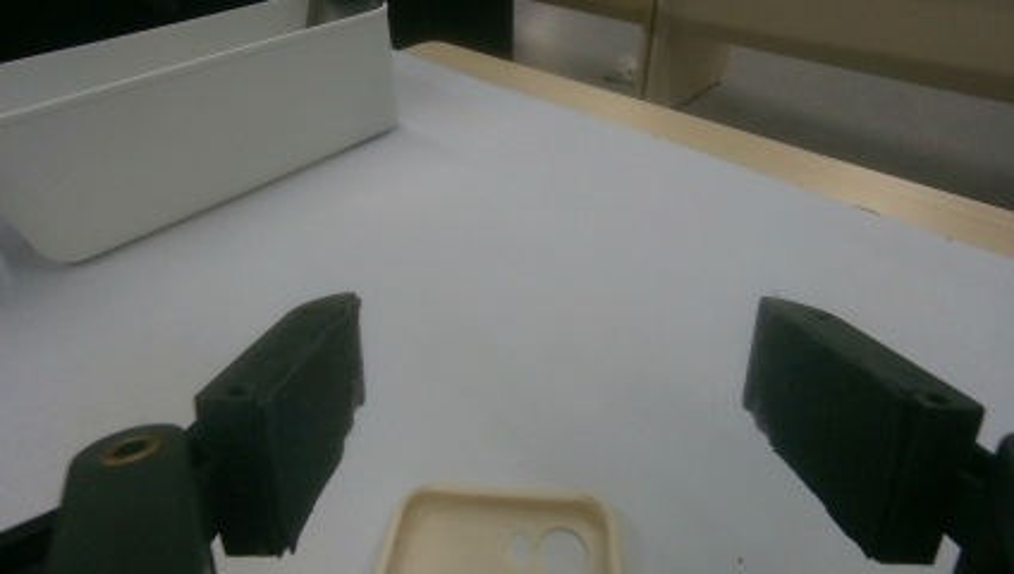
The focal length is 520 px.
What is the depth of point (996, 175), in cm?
155.6
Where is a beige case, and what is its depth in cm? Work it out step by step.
Pixel: (467, 532)
Edges: (391, 529), (615, 529)
Size in the image = 615 - 391 = 224 px
Real size: about 8.2 cm
Depth = focal length * real size / size in the image = 520 * 8.2 / 224 = 19.0 cm
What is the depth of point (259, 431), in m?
0.062
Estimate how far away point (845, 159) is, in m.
1.677
